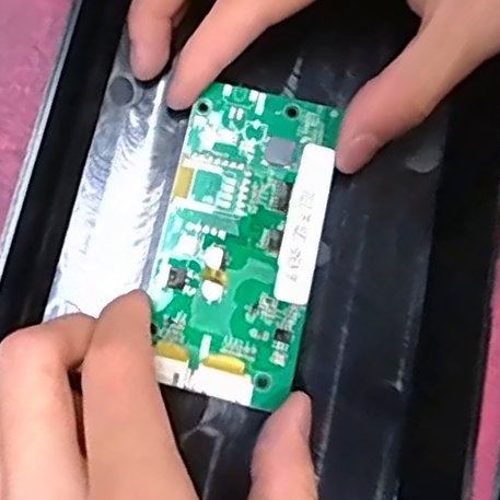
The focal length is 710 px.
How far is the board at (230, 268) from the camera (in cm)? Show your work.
Endpoints: (266, 92), (207, 398)
Actual span ~ 9.6 cm
Span in pixels = sqrt((266 - 207)**2 + (398 - 92)**2) = 312 px
Depth = focal length * actual span / span in pixels = 710 * 9.6 / 312 = 21.8 cm
